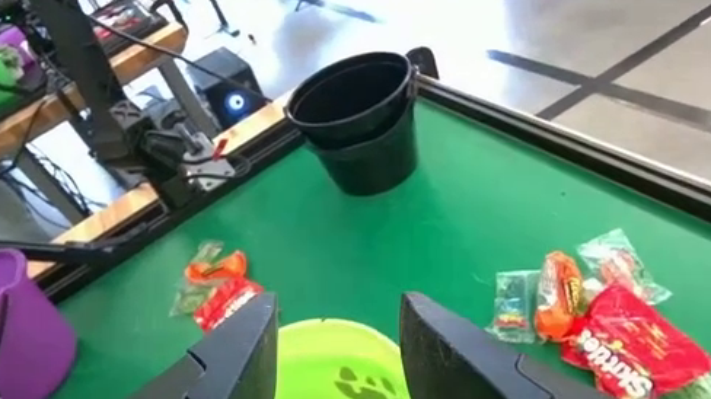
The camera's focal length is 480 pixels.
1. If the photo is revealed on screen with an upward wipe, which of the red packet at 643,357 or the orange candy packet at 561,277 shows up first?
the red packet
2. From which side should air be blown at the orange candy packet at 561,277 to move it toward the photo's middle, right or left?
right
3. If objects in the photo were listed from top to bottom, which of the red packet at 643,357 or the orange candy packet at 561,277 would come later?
the red packet
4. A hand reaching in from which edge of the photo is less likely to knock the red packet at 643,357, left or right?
left
